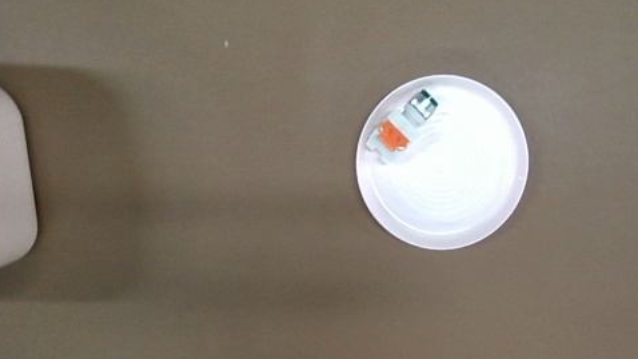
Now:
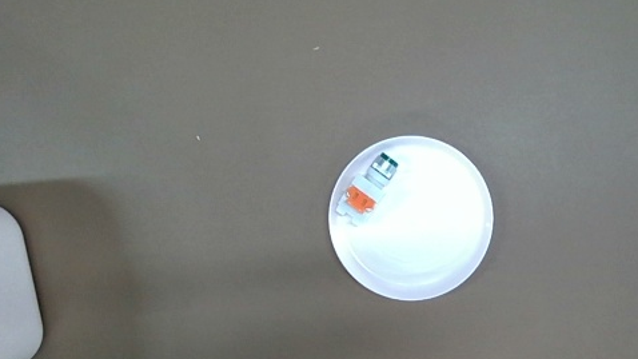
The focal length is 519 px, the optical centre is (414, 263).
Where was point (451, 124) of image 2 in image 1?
[499, 70]
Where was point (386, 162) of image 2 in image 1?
[426, 100]
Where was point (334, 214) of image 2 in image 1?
[363, 148]
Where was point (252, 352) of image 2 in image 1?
[258, 281]
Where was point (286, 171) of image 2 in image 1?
[317, 94]
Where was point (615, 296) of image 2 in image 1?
[635, 273]
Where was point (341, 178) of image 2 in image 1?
[375, 110]
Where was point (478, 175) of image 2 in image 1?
[518, 128]
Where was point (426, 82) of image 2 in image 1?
[480, 19]
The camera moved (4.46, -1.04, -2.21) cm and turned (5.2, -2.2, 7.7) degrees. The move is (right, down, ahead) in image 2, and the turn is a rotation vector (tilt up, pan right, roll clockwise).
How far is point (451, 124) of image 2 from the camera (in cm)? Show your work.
Match in image 1: (499, 70)
Lens distortion: small
Corrected for the turn = (499, 70) rotated by (-5.2, 2.2, -7.7) degrees = (494, 110)
Disparity in x = 494 - 451 = 43 px
Pixels from centre = 494 - 414 = 80 px
Depth = (focal length * move right - pixels from centre * move ahead) / disparity = (519 * 4.46 - 80 * (-2.21)) / 43 = (2314.74 - (-176.8)) / 43 = 2491.54 / 43 = 57.9 cm
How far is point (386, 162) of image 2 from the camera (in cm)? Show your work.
Match in image 1: (426, 100)
Lens distortion: small
Corrected for the turn = (426, 100) rotated by (-5.2, 2.2, -7.7) degrees = (427, 149)
Disparity in x = 427 - 386 = 41 px
Pixels from centre = 427 - 414 = 13 px
Depth = (focal length * move right - pixels from centre * move ahead) / disparity = (519 * 4.46 - 13 * (-2.21)) / 41 = (2314.74 - (-28.73)) / 41 = 2343.47 / 41 = 57.2 cm
